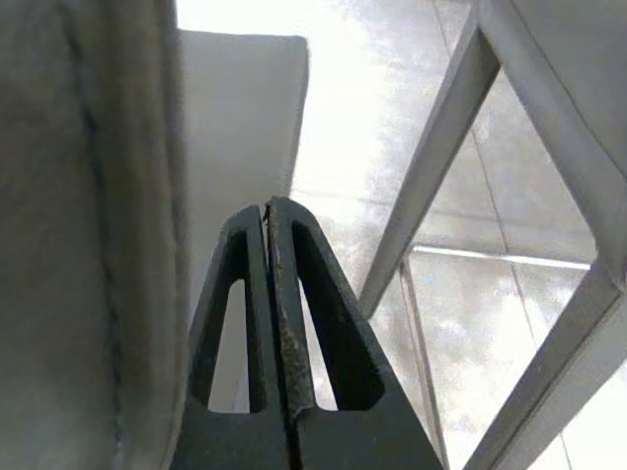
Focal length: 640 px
From where the camera stands, is the surface at <397, 18> or the surface at <619, 245> closer? Tell me briefly.

The surface at <619, 245> sits closer.

Find the distance between the surface at <345, 75> and the camera. Round it. Tell me briefly.

About 1.6 metres.

Which of the surface at <545, 392> or the surface at <352, 200> is the shorter distance from the camera? Tell me briefly.

The nearer one is the surface at <545, 392>.

